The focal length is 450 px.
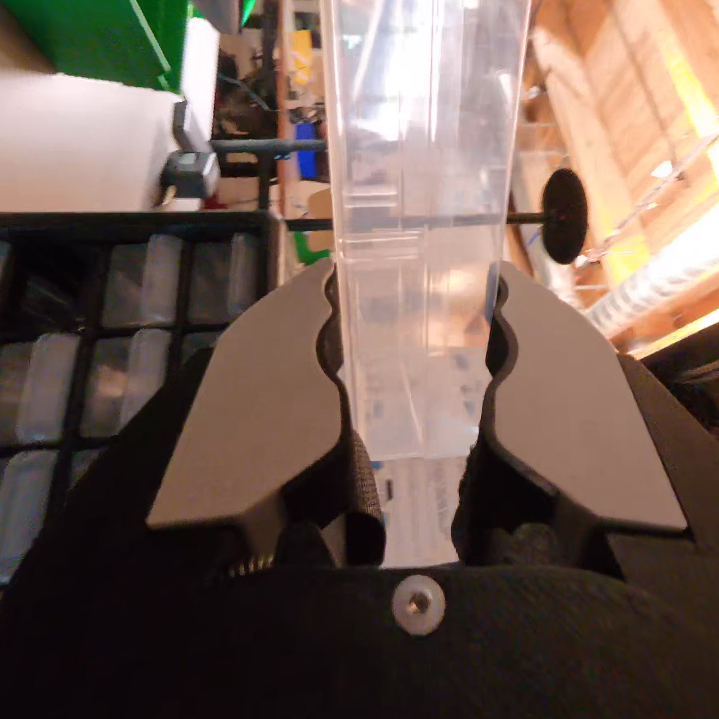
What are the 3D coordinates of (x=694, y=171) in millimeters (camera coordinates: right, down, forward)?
(2367, -1322, 2730)

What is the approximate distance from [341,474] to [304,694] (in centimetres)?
3.1

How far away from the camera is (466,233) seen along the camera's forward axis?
0.103m

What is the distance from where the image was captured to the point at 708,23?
2.312 metres

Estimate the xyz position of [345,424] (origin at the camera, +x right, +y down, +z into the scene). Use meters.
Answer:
(-0.001, 0.010, 0.079)

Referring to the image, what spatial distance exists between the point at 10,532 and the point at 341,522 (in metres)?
0.198

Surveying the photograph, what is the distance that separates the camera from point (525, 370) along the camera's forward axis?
8.5 cm

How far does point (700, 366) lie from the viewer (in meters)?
2.353

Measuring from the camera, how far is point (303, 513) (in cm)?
7.5

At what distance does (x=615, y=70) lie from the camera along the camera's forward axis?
11.087ft

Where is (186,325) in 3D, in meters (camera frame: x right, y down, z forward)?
(-0.096, -0.023, 0.276)

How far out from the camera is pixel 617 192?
11.151ft

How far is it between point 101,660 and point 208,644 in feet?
0.041

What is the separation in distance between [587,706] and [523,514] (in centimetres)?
2.8

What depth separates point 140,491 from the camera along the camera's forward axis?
0.074 metres

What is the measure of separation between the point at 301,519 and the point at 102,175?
55.1 cm

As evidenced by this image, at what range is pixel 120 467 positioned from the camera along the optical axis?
7.8cm
